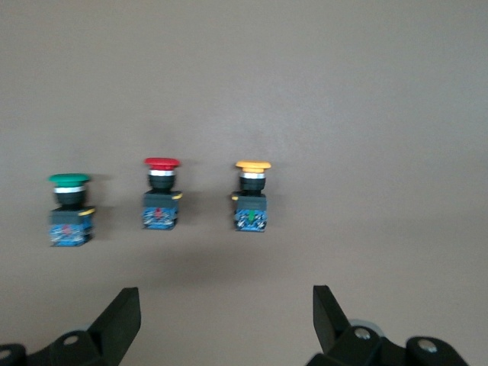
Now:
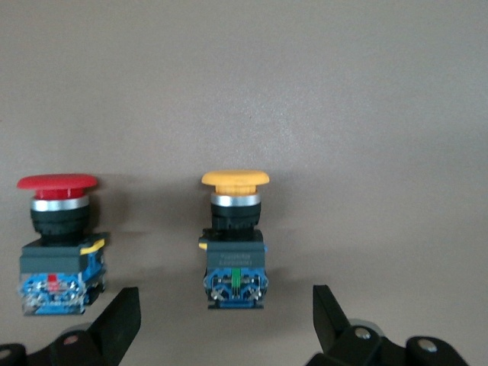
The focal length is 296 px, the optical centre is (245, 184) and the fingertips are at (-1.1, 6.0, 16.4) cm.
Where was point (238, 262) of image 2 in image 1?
[253, 207]
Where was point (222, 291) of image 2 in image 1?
[243, 222]
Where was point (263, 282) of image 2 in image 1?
[265, 218]
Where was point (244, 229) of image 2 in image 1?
[256, 190]
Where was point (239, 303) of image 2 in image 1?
[252, 228]
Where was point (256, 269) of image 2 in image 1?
[262, 211]
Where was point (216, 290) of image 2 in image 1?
[240, 221]
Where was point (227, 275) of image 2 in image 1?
[247, 213]
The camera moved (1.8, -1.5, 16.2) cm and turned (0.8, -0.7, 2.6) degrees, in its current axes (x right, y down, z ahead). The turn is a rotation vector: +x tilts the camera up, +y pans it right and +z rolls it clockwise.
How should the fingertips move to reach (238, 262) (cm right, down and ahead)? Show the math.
Match in image 1: (253, 207)
Lens distortion: small
With the camera's turn undone = (253, 207) rotated by (-0.8, 0.7, -2.6) degrees = (258, 211)
Parallax in y = 211 − 262 = -51 px
Pixels from centre = 211 − 184 = 27 px
Depth = (focal length × move down − pixels from centre × move ahead) ÷ parallax = (296 × (-1.5) − 27 × 16.2) ÷ (-51) = (-444 − 437.4) ÷ (-51) = -881.4 ÷ (-51) = 17.3 cm
Right of the camera = (x − centre x) × depth ÷ focal length = (238 − 245) × 17.3 ÷ 296 = -0.4 cm
Down from the camera = (y − centre y) × depth ÷ focal length = (262 − 184) × 17.3 ÷ 296 = 4.6 cm
From the fingertips = (right, down, depth) − fingertips = (-0.4, 4.6, 17.3) − (-1.1, 6.0, 16.4) = (0.7, -1.4, 0.9) cm
Would closing now pinch that exact spot? maybe
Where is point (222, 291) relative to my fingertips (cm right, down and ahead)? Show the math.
Match in image 1: (243, 222)
Lens distortion: small
With the camera's turn undone = (243, 222) rotated by (-0.8, 0.7, -2.6) degrees = (248, 226)
Parallax in y = 226 − 291 = -65 px
Pixels from centre = 226 − 184 = 42 px
Depth = (focal length × move down − pixels from centre × move ahead) ÷ parallax = (296 × (-1.5) − 42 × 16.2) ÷ (-65) = (-444 − 680.4) ÷ (-65) = -1124.4 ÷ (-65) = 17.3 cm
Right of the camera = (x − centre x) × depth ÷ focal length = (222 − 245) × 17.3 ÷ 296 = -1.3 cm
Down from the camera = (y − centre y) × depth ÷ focal length = (291 − 184) × 17.3 ÷ 296 = 6.3 cm
From the fingertips = (right, down, depth) − fingertips = (-1.3, 6.3, 17.3) − (-1.1, 6.0, 16.4) = (-0.2, 0.3, 0.9) cm
Would closing now pinch that exact spot? maybe
